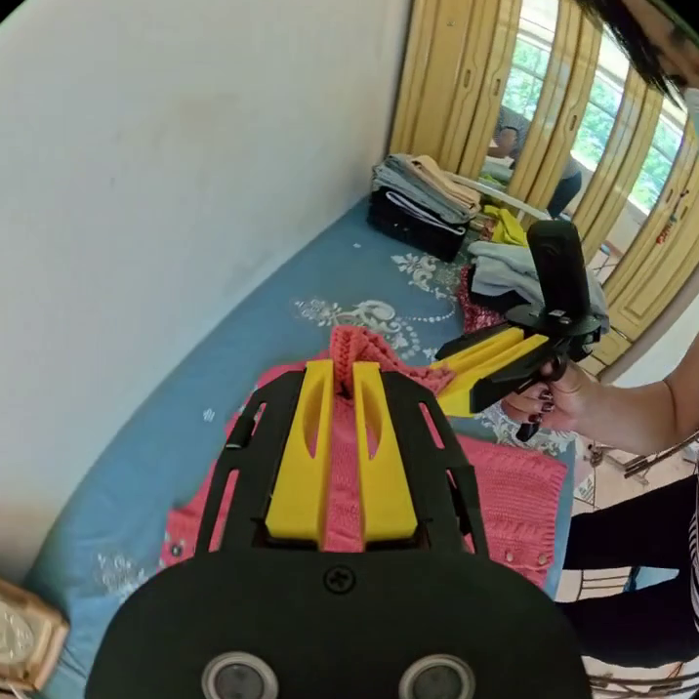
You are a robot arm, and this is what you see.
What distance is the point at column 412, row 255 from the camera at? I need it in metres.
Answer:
~0.996 m
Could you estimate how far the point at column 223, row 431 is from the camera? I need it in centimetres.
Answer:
~49.2 cm
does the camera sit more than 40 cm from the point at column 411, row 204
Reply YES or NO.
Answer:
YES
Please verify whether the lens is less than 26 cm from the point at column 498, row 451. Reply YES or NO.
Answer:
NO
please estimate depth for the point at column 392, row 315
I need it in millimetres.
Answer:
~771 mm
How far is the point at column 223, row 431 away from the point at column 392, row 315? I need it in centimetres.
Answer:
~53.5 cm
